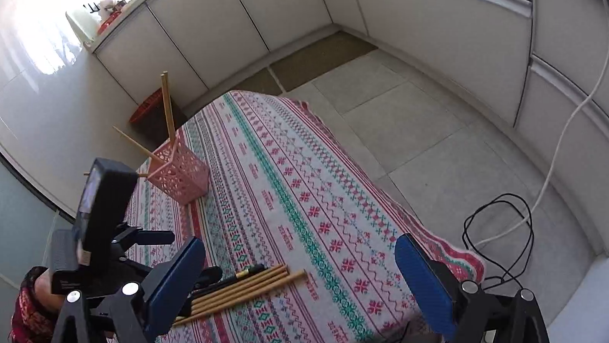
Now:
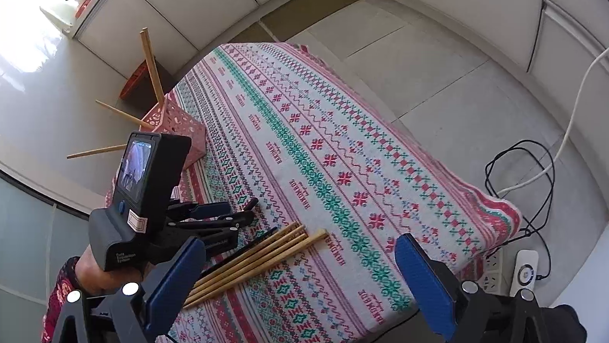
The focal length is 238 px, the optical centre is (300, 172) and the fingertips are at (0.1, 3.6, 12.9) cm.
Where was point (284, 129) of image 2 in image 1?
[278, 181]
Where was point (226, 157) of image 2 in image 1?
[226, 199]
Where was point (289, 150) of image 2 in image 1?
[280, 200]
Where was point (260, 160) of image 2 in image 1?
[254, 205]
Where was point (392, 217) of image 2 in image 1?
[361, 262]
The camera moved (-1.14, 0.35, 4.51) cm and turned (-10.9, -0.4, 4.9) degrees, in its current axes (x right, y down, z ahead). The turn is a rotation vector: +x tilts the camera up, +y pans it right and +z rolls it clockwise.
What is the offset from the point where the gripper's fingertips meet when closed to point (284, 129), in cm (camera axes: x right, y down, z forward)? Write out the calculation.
In image 1: (278, 181)
Lens distortion: small
Without the rotation = (278, 181) rotated by (10.9, 0.4, -4.9) degrees = (278, 137)
Shift in y = 137 − 129 = 8 px, too small to triangulate
Depth by eye ≈ 31.1 cm
Right of the camera = (x − centre x) × depth ÷ focal length = (284 − 300) × 31.1 ÷ 238 = -2.1 cm
Down from the camera = (y − centre y) × depth ÷ focal length = (129 − 172) × 31.1 ÷ 238 = -5.6 cm
Offset = (right, down, depth) − fingertips = (-2.1, -5.6, 31.1) − (0.1, 3.6, 12.9) = (-2.2, -9.2, 18.2) cm
Is that point where the fingertips would close? no
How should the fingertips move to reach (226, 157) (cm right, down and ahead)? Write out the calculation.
In image 1: (226, 199)
Lens distortion: small
Without the rotation = (226, 199) rotated by (10.9, 0.4, -4.9) degrees = (229, 160)
Shift in x = 229 − 226 = 3 px, too small to triangulate
Depth by eye ≈ 34.1 cm
Right of the camera ≈ -10.9 cm
Down from the camera ≈ -2.2 cm
Offset = (right, down, depth) − fingertips = (-10.9, -2.2, 34.1) − (0.1, 3.6, 12.9) = (-11.0, -5.8, 21.2) cm
Is that point where the fingertips would close? no
